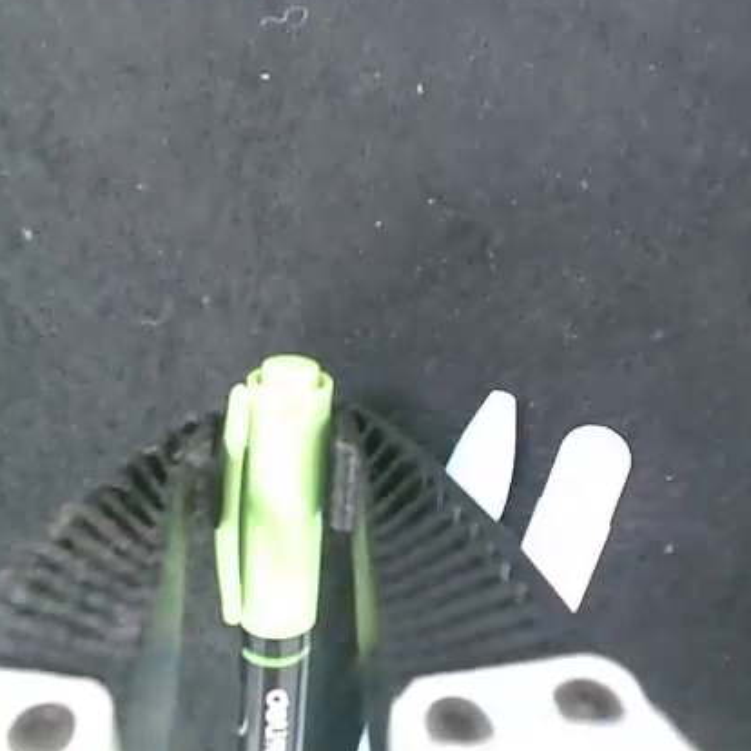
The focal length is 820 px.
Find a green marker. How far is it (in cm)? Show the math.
Pixel: (280, 412)
Edges: (217, 553), (320, 560)
Size in the image = √((320 − 217)² + (560 − 553)²) = 103 px
True size ≈ 1.6 cm
Depth = focal length × true size / size in the image = 820 × 1.6 / 103 = 12.7 cm
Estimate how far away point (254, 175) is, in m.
0.134
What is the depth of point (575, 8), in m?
0.126
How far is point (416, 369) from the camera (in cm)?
14.0
